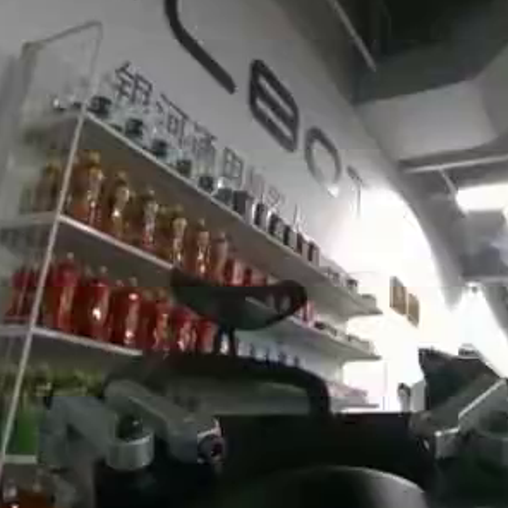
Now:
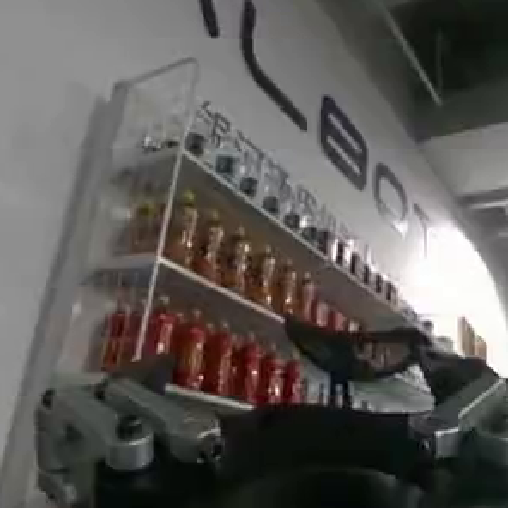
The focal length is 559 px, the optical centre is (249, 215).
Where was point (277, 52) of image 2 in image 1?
[203, 13]
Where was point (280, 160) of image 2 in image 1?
[205, 122]
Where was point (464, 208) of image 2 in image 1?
[400, 171]
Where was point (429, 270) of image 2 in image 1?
[362, 231]
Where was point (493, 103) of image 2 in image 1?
[426, 70]
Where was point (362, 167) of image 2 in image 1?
[294, 129]
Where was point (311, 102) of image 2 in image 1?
[240, 64]
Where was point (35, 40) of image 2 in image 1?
out of view
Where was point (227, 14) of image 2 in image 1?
out of view
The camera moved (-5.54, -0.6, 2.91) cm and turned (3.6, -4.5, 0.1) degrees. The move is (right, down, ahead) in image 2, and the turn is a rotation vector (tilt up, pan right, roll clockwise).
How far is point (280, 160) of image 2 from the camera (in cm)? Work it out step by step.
In image 1: (205, 122)
Lens distortion: small
Without the rotation = (205, 122) rotated by (-3.6, 4.5, -0.1) degrees = (249, 158)
Shift in x = 249 - 280 = -31 px
Pixels from centre = 249 - 249 = 0 px
Depth = (focal length × move right - pixels from centre × move ahead) / shift = (559 × (-5.54) - 0 × 2.91) / (-31) = (-3096.86 - 0) / (-31) = -3096.86 / (-31) = 99.9 cm
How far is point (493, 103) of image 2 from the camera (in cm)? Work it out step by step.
In image 1: (426, 70)
Lens distortion: small
Without the rotation = (426, 70) rotated by (-3.6, 4.5, -0.1) degrees = (472, 103)
Shift in x = 472 - 493 = -21 px
Pixels from centre = 472 - 249 = 223 px
Depth = (focal length × move right - pixels from centre × move ahead) / shift = (559 × (-5.54) - 223 × 2.91) / (-21) = (-3096.86 - 648.93) / (-21) = -3745.79 / (-21) = 178.4 cm
